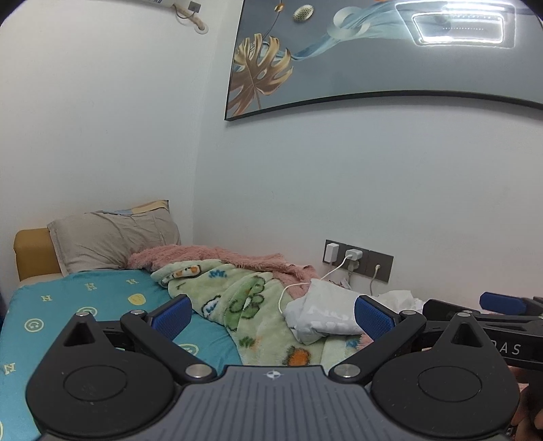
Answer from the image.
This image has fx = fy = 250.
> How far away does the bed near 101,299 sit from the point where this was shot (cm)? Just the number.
72.3
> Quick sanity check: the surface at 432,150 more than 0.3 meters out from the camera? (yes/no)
yes
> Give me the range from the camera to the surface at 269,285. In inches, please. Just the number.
29.1
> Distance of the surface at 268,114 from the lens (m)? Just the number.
1.047
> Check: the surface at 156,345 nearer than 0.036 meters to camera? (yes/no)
no
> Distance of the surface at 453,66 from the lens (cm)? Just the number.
48.1
